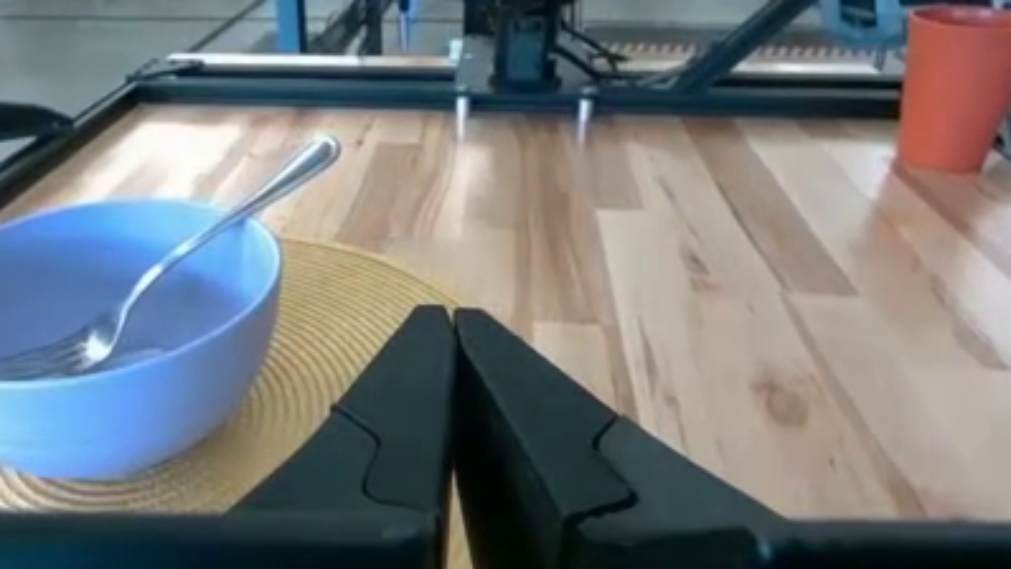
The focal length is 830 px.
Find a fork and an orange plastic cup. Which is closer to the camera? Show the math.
Fork: at (110, 331), depth ≈ 38.1 cm
Orange plastic cup: at (966, 82), depth ≈ 60.7 cm
Comparison: 38.1 < 60.7
Closer to the camera: fork
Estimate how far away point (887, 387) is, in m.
0.40
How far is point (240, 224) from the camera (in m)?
0.40
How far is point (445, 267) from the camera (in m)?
0.52
